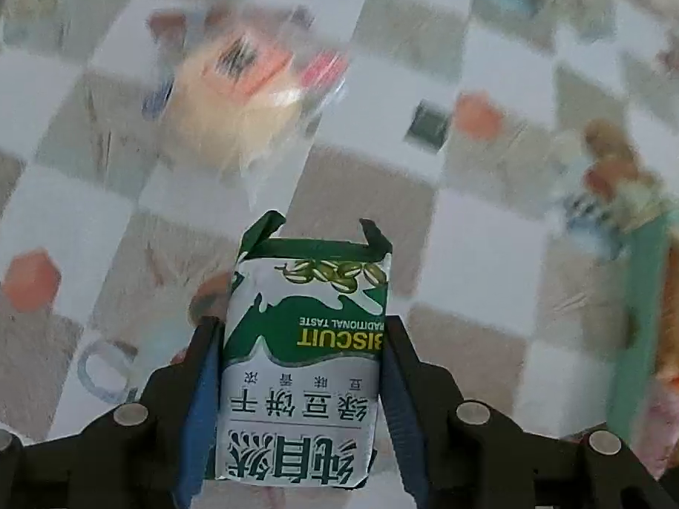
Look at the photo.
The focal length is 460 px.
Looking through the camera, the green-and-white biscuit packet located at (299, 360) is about 10 cm away.
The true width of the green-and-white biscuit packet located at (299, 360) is 4 cm.
